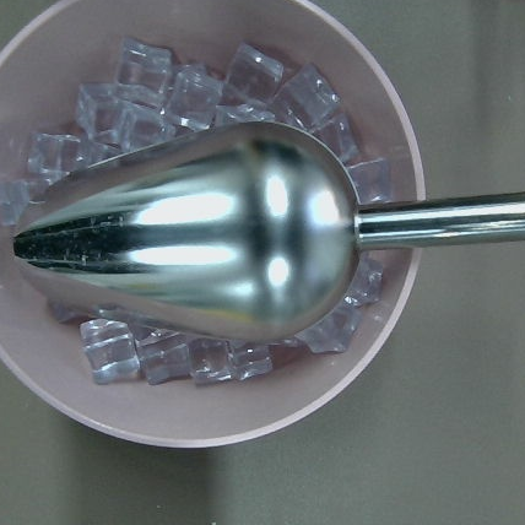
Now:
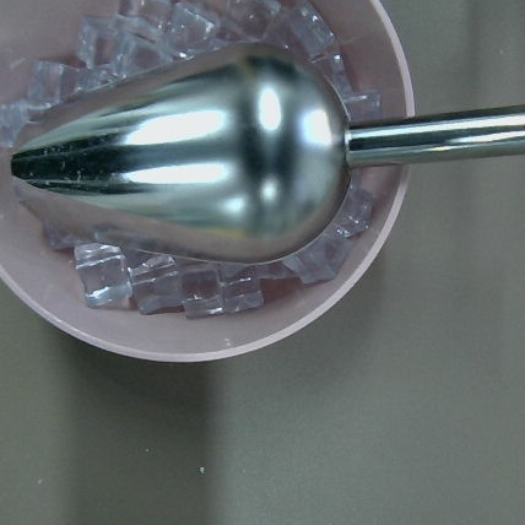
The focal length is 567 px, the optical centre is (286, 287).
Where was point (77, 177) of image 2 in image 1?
[82, 257]
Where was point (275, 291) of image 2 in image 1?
[284, 355]
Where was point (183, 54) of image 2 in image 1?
[184, 120]
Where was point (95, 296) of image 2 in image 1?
[102, 371]
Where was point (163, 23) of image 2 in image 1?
[164, 88]
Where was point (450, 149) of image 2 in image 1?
[461, 234]
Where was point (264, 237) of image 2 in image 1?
[272, 320]
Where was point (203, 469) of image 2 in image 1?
[214, 524]
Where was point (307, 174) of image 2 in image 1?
[316, 256]
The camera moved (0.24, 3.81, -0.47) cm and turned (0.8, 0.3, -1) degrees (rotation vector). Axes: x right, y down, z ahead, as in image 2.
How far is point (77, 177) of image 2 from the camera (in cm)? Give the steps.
In image 1: (82, 257)
Lens distortion: small
Without the rotation = (82, 257) rotated by (-0.8, -0.3, 1) degrees = (79, 261)
Parallax in y = 261 - 177 = 84 px
Pixels from centre = 261 - 287 = -26 px
Depth = (focal length × move down - pixels from centre × move ahead) / parallax = (567 × 3.81 - (-26) × (-0.47)) / 84 = (2160.27 - 12.22) / 84 = 2148.05 / 84 = 25.6 cm
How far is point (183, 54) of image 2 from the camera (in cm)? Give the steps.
In image 1: (184, 120)
Lens distortion: small
Without the rotation = (184, 120) rotated by (-0.8, -0.3, 1) degrees = (184, 127)
Parallax in y = 127 - 54 = 73 px
Pixels from centre = 127 - 287 = -160 px
Depth = (focal length × move down - pixels from centre × move ahead) / parallax = (567 × 3.81 - (-160) × (-0.47)) / 73 = (2160.27 - 75.2) / 73 = 2085.07 / 73 = 28.6 cm
